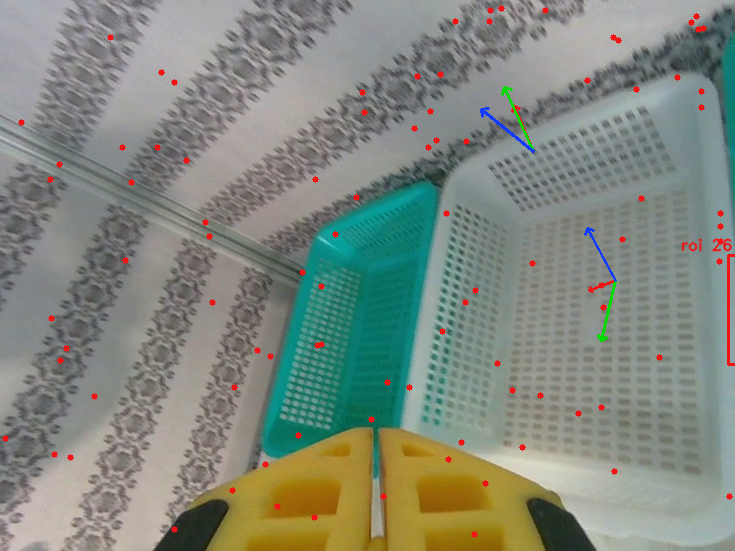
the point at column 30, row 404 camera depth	25.7 inches
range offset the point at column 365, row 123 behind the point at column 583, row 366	5.1 inches
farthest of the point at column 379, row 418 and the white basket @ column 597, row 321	the point at column 379, row 418
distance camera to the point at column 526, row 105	19.0 inches
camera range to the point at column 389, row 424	23.1 inches
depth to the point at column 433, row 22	16.5 inches
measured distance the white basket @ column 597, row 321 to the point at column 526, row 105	9.4 inches
